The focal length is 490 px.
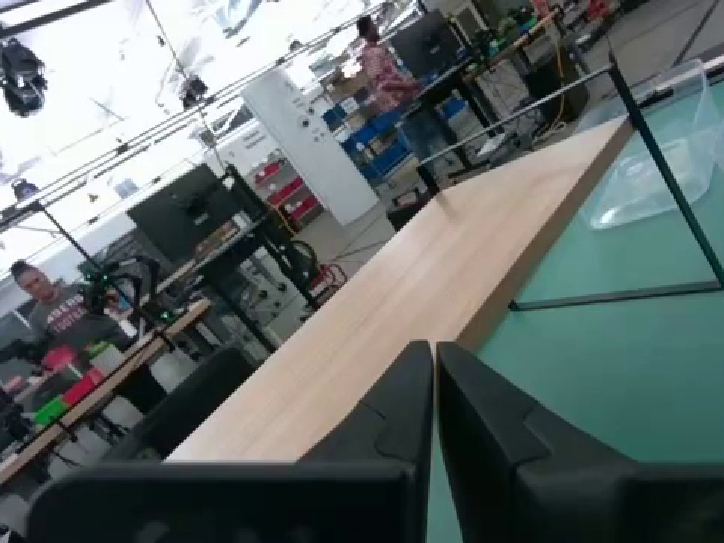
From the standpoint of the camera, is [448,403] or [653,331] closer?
[448,403]

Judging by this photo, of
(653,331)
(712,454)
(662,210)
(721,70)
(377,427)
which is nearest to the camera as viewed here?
(377,427)

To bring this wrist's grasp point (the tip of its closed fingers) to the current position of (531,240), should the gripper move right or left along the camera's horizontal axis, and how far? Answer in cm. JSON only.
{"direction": "right", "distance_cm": 7.2}

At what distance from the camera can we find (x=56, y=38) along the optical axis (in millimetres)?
2974

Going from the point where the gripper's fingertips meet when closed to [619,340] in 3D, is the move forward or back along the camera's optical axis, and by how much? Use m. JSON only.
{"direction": "forward", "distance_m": 0.247}

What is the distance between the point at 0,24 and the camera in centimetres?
247.0

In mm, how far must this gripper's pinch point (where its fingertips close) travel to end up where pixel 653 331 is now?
301

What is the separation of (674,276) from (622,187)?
0.650ft

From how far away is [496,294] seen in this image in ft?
0.779

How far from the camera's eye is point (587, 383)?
344 mm

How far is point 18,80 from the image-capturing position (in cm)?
281.5

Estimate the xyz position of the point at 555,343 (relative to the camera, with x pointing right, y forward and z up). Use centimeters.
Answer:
(16.5, 40.7, -6.1)

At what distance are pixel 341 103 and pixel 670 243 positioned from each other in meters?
3.512

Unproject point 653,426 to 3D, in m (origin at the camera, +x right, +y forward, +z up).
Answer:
(0.176, 0.282, -0.093)

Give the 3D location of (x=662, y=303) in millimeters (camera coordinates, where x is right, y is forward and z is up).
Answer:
(227, 355, -25)

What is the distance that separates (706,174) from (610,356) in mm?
233

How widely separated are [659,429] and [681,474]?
29.9 centimetres

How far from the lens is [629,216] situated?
1.557ft

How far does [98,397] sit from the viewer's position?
1.693 m

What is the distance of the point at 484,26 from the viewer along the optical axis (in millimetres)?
3213

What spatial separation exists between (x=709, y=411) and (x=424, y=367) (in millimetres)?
262

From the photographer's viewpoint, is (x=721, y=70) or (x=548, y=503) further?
(x=721, y=70)

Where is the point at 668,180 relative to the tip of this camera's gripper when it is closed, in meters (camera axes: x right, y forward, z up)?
(0.199, 0.222, 0.084)

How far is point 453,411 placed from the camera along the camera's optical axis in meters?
0.083

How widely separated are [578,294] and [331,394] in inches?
11.13

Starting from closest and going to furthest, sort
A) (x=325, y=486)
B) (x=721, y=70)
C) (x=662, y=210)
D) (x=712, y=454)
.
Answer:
(x=325, y=486) < (x=712, y=454) < (x=662, y=210) < (x=721, y=70)

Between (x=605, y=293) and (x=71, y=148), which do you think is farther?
(x=71, y=148)
